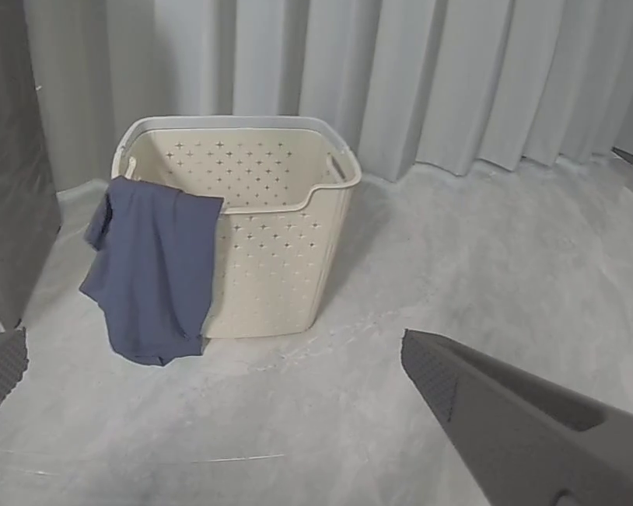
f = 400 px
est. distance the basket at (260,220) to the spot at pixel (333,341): 13.3 inches
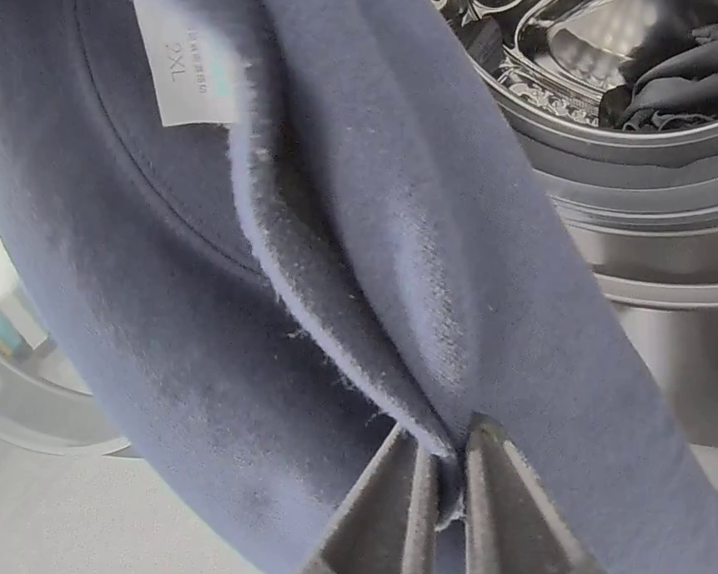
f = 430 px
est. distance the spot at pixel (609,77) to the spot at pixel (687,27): 4.6 inches
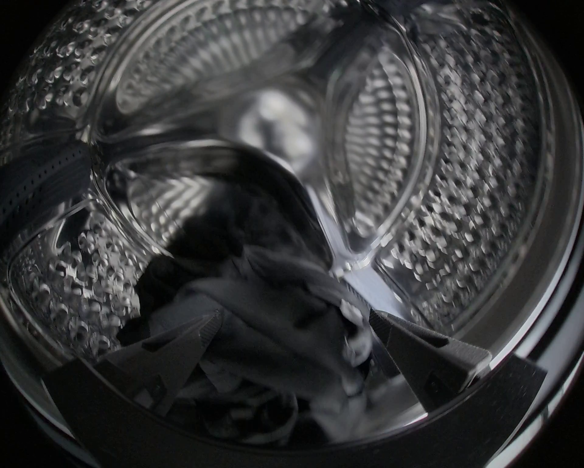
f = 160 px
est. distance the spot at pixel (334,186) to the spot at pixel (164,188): 8.9 inches
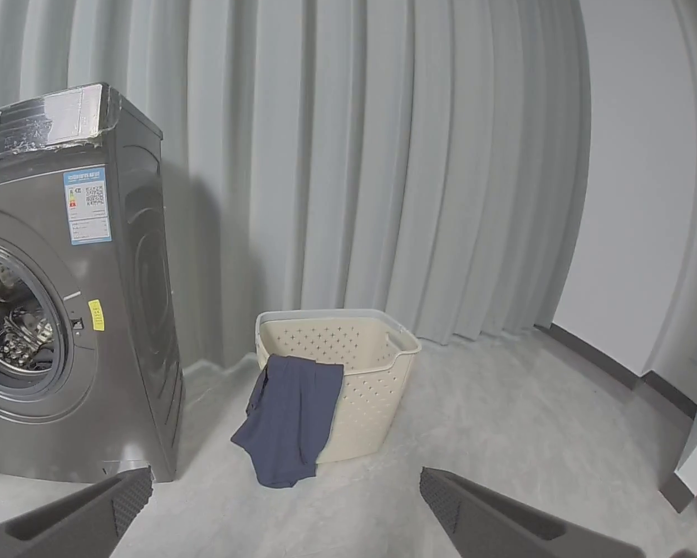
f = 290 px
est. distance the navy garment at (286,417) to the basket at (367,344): 15.8 inches
